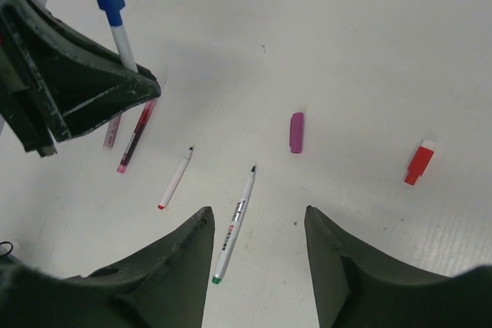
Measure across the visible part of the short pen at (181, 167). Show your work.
Actual size ≈ 8.7 cm
Edges: (161, 208), (192, 146)
Size in pixels = √((192 − 161)² + (208 − 146)²) = 69 px
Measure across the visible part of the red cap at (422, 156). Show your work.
Actual size ≈ 4.4 cm
Edges: (408, 184), (430, 141)
Size in pixels = √((430 − 408)² + (184 − 141)²) = 48 px
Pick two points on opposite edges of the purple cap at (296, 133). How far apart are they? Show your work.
Actual size ≈ 4.3 cm
Edges: (295, 153), (298, 112)
Size in pixels = √((298 − 295)² + (153 − 112)²) = 41 px
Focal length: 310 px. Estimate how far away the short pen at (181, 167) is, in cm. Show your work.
Distance = focal length × actual size ÷ size in pixels = 310 × 8.7 ÷ 69 = 39.1 cm
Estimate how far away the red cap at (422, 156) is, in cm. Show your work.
Distance = focal length × actual size ÷ size in pixels = 310 × 4.4 ÷ 48 = 28.4 cm
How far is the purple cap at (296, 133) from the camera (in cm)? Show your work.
Distance = focal length × actual size ÷ size in pixels = 310 × 4.3 ÷ 41 = 32.5 cm
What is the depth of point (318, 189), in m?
0.312
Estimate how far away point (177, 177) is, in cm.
38.3
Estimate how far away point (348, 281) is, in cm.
7.3
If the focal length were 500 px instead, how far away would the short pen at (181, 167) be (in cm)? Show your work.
Distance = focal length × actual size ÷ size in pixels = 500 × 8.7 ÷ 69 = 63.0 cm
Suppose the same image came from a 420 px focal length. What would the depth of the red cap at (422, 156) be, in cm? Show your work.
Distance = focal length × actual size ÷ size in pixels = 420 × 4.4 ÷ 48 = 38.5 cm
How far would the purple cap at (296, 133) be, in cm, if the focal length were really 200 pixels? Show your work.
Distance = focal length × actual size ÷ size in pixels = 200 × 4.3 ÷ 41 = 21.0 cm
